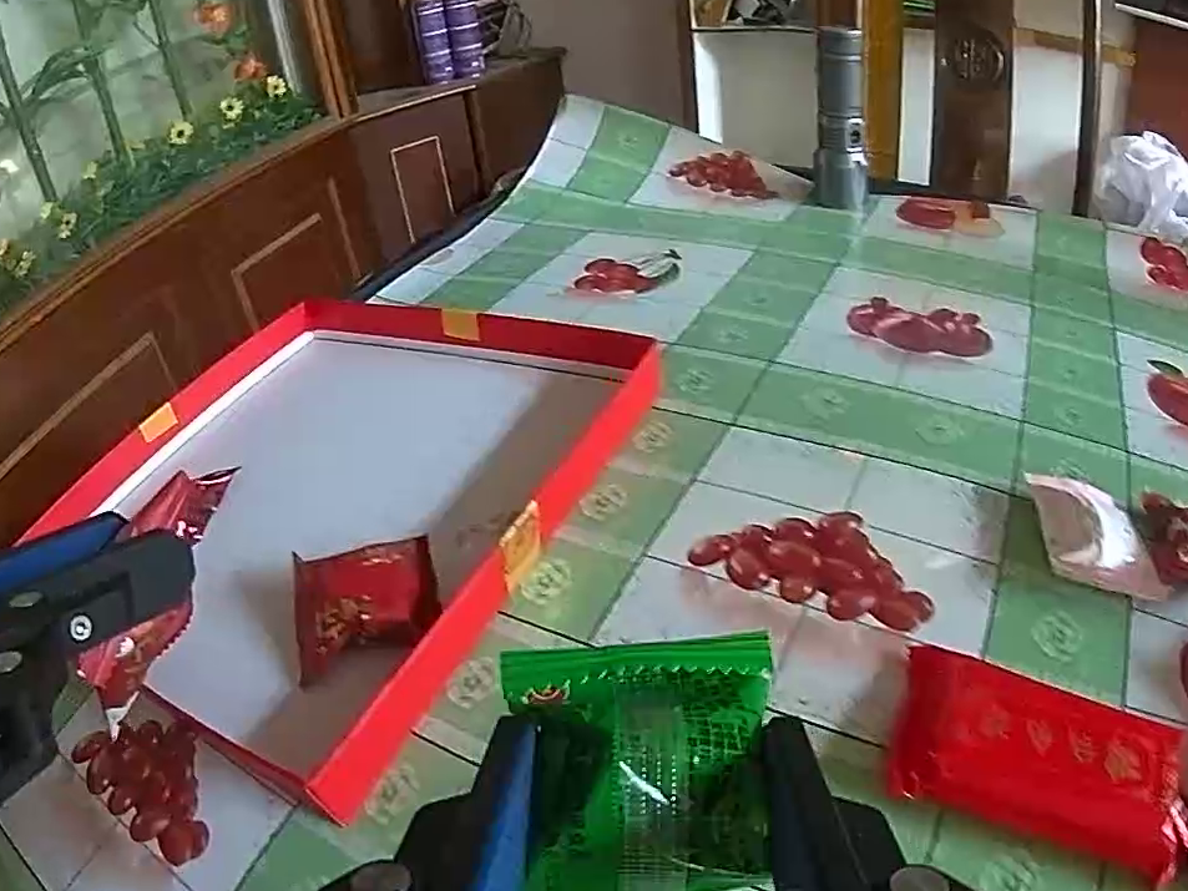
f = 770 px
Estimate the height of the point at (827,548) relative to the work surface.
0 millimeters
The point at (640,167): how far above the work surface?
18 millimeters
